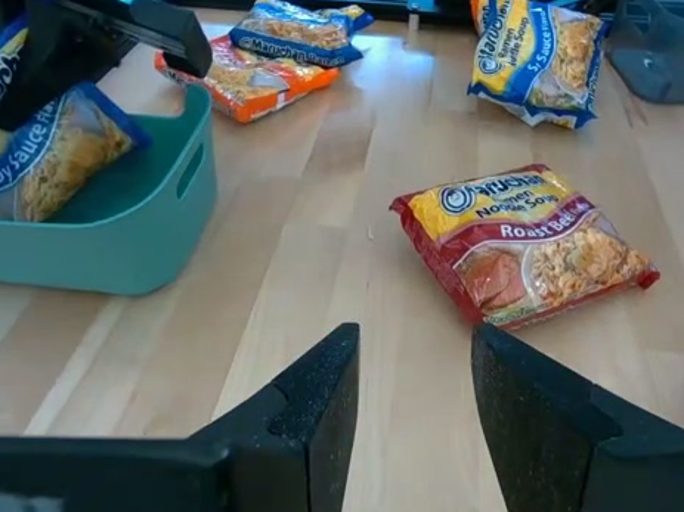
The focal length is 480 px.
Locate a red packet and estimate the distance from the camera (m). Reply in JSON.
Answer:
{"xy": [528, 253], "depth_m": 0.277}

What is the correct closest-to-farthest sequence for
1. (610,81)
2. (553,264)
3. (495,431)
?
(495,431) < (553,264) < (610,81)

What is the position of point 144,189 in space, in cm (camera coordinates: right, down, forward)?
(-15.5, -5.2, 38.5)

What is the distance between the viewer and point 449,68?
511mm

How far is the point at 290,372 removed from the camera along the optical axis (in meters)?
0.079

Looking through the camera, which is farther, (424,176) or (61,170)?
(424,176)

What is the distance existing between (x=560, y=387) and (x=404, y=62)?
0.507m

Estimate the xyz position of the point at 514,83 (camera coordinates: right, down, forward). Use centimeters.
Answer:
(15.5, -15.5, 41.8)

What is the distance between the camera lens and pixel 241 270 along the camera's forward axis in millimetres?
329

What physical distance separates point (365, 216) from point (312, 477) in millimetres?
306

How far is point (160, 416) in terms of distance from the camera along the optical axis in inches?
10.32

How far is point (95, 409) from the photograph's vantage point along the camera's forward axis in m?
0.266

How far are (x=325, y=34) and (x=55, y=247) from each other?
1.122 feet

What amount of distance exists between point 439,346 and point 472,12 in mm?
424

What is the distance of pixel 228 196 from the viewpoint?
0.379 m

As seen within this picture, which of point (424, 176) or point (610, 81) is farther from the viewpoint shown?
point (610, 81)

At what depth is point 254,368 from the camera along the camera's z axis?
0.280 meters

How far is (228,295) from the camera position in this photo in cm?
31.5
